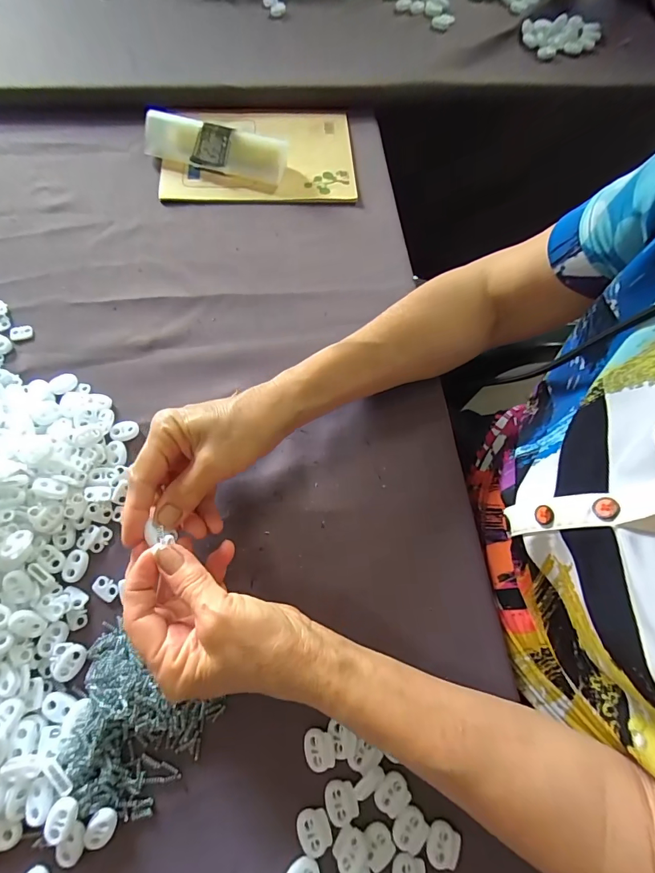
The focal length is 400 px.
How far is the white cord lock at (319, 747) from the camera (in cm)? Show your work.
Endpoints: (319, 728), (319, 773)
Physical size ≈ 2.8 cm
Size in the image = 773 - 728 = 45 px
Depth = focal length × physical size / size in the image = 400 × 2.8 / 45 = 24.9 cm
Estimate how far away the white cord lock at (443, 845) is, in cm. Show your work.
Endpoints: (442, 819), (442, 870)
Physical size ≈ 3.0 cm
Size in the image = 870 - 819 = 51 px
Depth = focal length × physical size / size in the image = 400 × 3.0 / 51 = 23.5 cm
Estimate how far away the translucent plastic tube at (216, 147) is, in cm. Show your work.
Endpoints: (144, 130), (286, 166)
Physical size ≈ 15.3 cm
Size in the image = √((286 - 144)² + (166 - 130)²) = 146 px
Depth = focal length × physical size / size in the image = 400 × 15.3 / 146 = 41.9 cm
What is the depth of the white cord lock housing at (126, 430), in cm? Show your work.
Endpoints: (109, 431), (139, 431)
Physical size ≈ 2.4 cm
Size in the image = 139 - 109 = 30 px
Depth = focal length × physical size / size in the image = 400 × 2.4 / 30 = 32.0 cm
